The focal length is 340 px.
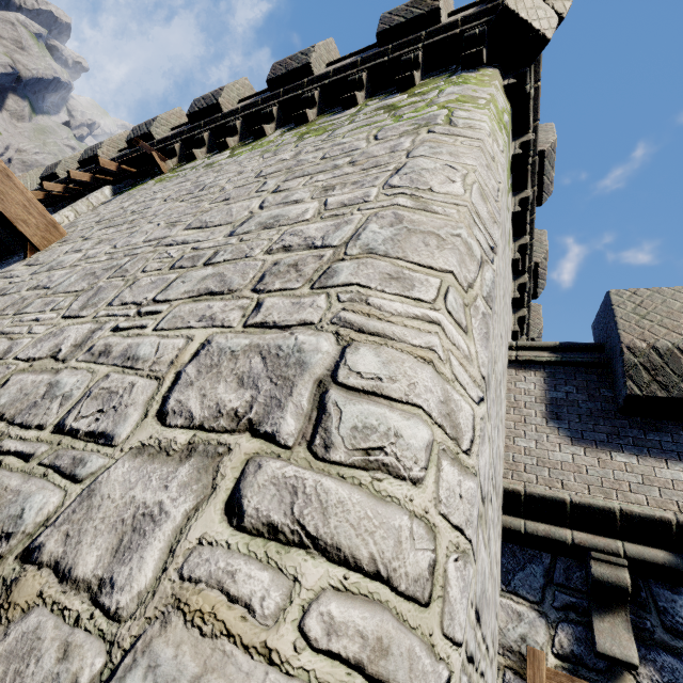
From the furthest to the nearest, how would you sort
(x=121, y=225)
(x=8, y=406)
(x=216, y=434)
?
(x=121, y=225) > (x=8, y=406) > (x=216, y=434)

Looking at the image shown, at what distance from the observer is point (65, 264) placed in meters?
4.34

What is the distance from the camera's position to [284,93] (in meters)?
7.23

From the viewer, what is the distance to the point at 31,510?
135 cm

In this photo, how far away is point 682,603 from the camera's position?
3.40m

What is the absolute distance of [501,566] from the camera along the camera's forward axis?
13.3 feet

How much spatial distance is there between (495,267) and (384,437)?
1797mm

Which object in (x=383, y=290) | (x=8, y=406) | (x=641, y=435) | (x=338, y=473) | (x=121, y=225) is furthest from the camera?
(x=121, y=225)

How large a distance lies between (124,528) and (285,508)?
57 cm

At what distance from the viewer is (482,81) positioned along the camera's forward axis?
184 inches

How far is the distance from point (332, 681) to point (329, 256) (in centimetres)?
186

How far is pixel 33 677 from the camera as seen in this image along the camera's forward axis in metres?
0.90

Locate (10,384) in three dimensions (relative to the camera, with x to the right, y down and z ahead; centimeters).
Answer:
(-219, 29, 226)

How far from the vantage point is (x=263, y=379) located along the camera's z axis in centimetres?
147

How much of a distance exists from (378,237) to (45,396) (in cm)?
217

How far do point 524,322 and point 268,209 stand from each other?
7.54 metres

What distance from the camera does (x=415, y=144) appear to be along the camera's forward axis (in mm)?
3195

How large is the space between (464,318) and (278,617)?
151cm

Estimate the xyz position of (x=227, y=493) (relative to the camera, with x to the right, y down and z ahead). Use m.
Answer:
(-0.37, 0.50, 1.11)

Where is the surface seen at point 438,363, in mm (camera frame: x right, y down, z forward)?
(425, 96, 1502)

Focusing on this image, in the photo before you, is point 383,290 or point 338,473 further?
point 383,290

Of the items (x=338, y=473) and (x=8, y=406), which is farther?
(x=8, y=406)

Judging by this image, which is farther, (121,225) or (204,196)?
(121,225)
